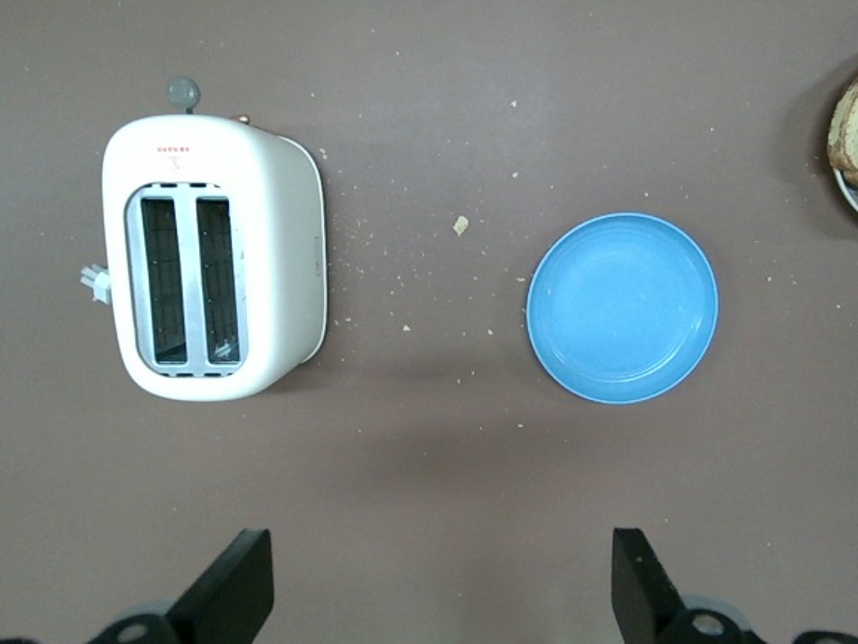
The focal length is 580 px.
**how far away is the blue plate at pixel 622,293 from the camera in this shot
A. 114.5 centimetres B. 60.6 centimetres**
B. 60.6 centimetres

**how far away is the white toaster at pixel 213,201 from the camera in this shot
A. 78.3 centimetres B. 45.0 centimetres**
B. 45.0 centimetres

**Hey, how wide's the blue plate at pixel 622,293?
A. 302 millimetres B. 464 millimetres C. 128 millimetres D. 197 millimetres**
D. 197 millimetres

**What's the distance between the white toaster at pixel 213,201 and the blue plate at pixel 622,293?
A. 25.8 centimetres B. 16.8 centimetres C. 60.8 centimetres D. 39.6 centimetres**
D. 39.6 centimetres

